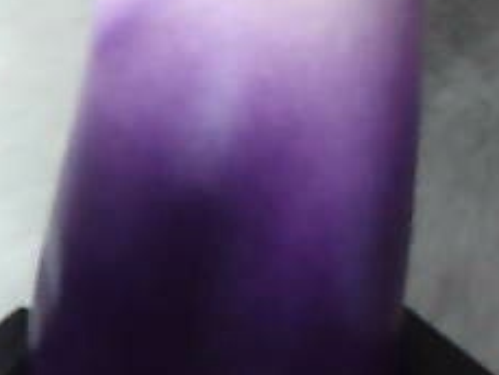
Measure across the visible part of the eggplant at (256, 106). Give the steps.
Physical span ≈ 3.2 cm
Edge pixels: (82, 97), (417, 116)
Span in pixels = √((417 - 82)² + (116 - 97)²) = 336 px
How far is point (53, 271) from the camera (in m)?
0.09
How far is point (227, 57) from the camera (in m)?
0.09
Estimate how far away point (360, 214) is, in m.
0.09
